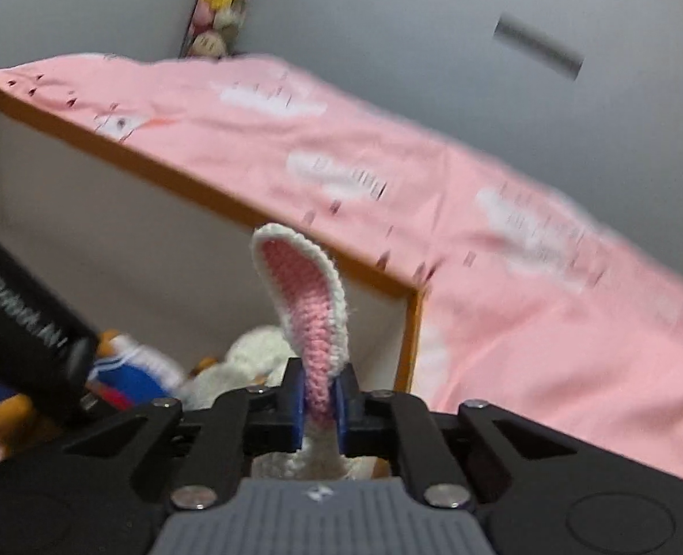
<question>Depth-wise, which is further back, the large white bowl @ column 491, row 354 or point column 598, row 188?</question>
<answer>This image doesn't seem to have a large white bowl in it.</answer>
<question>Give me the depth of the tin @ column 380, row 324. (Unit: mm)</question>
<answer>I don't see any tin in this image.</answer>
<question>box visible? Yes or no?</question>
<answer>Yes.</answer>
